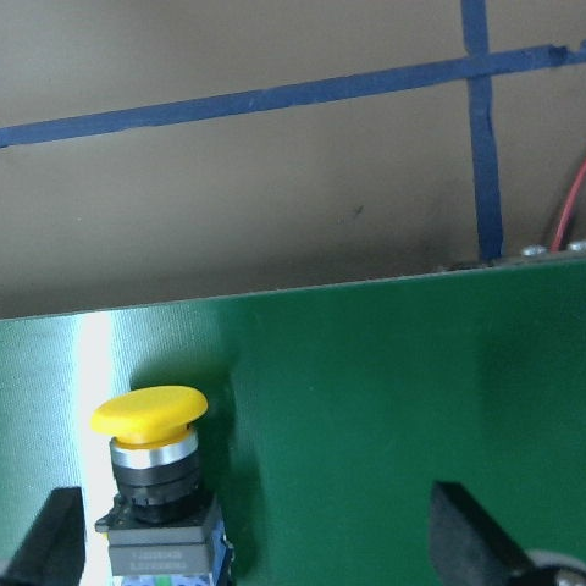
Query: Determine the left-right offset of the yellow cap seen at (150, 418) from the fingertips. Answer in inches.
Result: It comes to 1.2 inches left.
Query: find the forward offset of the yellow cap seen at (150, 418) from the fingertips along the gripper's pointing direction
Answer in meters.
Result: The yellow cap seen at (150, 418) is 0.023 meters ahead.
